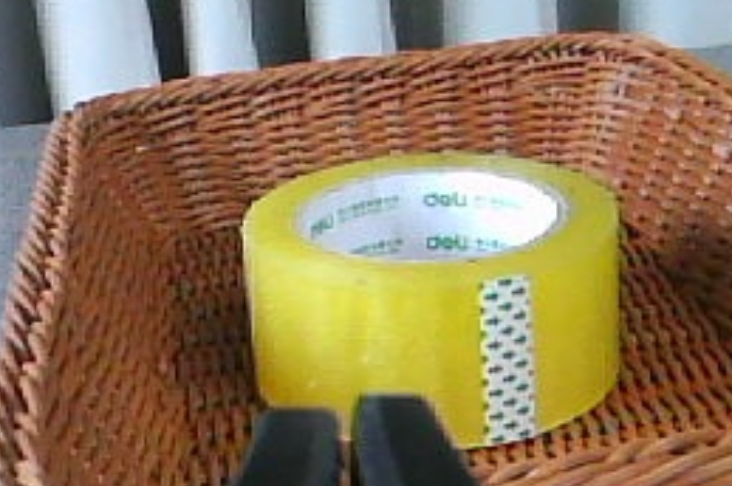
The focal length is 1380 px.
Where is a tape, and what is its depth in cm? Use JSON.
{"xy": [453, 278], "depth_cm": 35.9}
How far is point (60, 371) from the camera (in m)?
0.336
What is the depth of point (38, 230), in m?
0.408
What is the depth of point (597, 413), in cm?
38.7
